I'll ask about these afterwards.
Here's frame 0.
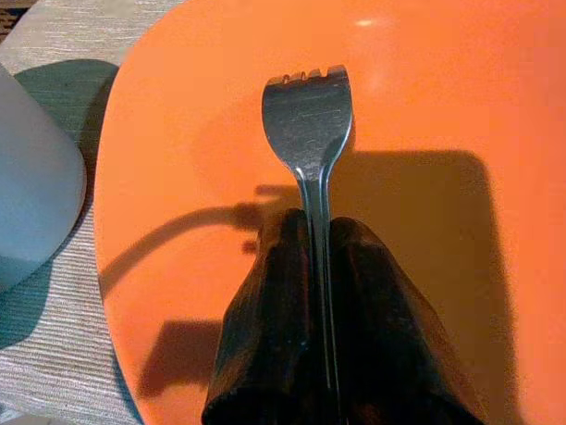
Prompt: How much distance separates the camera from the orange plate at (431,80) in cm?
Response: Approx. 13.6 centimeters.

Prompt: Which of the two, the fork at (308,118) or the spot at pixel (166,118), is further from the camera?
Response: The spot at pixel (166,118).

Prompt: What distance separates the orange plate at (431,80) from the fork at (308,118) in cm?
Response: Approx. 5.8 centimeters.

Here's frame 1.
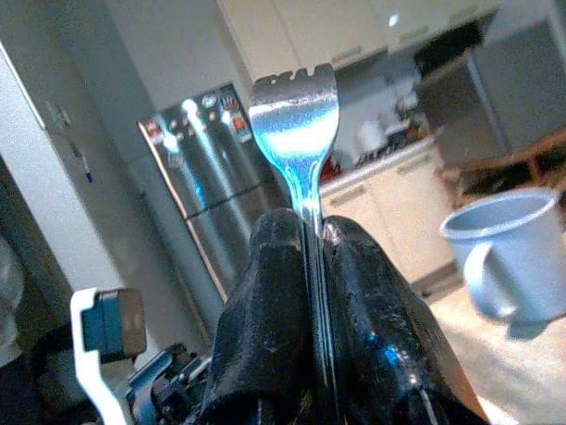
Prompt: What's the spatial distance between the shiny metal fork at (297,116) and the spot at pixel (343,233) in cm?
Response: Approx. 4.6 centimeters.

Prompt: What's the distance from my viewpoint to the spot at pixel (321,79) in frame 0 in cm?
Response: Approx. 11.5 centimeters.

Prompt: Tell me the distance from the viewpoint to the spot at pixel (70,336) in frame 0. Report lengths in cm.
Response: Approx. 13.0 centimeters.

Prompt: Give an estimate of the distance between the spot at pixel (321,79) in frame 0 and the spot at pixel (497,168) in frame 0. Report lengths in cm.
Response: Approx. 6.2 centimeters.

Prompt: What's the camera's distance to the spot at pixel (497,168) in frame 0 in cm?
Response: Approx. 11.9 centimeters.

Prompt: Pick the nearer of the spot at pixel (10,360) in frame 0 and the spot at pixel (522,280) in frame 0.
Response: The spot at pixel (522,280) in frame 0.

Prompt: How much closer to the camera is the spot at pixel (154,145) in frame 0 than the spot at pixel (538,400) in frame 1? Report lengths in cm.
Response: 11.9 centimeters.

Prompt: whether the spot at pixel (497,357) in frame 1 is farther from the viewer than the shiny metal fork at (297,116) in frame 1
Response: Yep.

